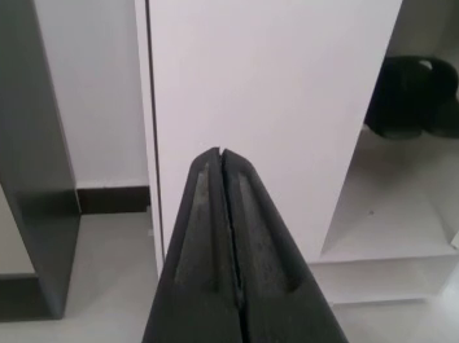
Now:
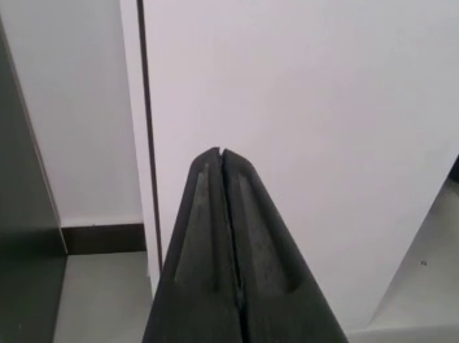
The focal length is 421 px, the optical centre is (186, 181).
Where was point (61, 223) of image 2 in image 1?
[76, 185]
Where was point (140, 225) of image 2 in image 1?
[146, 188]
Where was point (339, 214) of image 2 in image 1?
[287, 154]
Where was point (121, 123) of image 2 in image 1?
[128, 100]
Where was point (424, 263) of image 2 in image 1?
[372, 213]
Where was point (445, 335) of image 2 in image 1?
[385, 267]
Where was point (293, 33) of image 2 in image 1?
[244, 20]
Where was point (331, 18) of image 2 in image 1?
[267, 11]
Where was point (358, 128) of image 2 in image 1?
[294, 87]
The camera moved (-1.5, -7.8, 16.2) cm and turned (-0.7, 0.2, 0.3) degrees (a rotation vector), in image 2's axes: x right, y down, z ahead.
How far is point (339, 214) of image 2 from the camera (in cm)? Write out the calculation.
Match in image 1: (287, 154)
Lens distortion: small
With the camera's turn undone = (287, 154) rotated by (0.7, -0.2, -0.3) degrees = (285, 148)
Parallax in y = 148 − 214 = -66 px
Pixels from centre = 148 − 181 = -33 px
Depth = (focal length × move down − pixels from centre × move ahead) / parallax = (421 × (-7.8) − (-33) × 16.2) / (-66) = (-3283.8 − (-534.6)) / (-66) = -2749.2 / (-66) = 41.7 cm
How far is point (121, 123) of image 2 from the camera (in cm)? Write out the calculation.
Match in image 1: (128, 100)
Lens distortion: small
With the camera's turn undone = (128, 100) rotated by (0.7, -0.2, -0.3) degrees = (126, 95)
Parallax in y = 95 − 123 = -28 px
Pixels from centre = 95 − 181 = -86 px
Depth = (focal length × move down − pixels from centre × move ahead) / parallax = (421 × (-7.8) − (-86) × 16.2) / (-28) = (-3283.8 − (-1393.2)) / (-28) = -1890.6 / (-28) = 67.5 cm
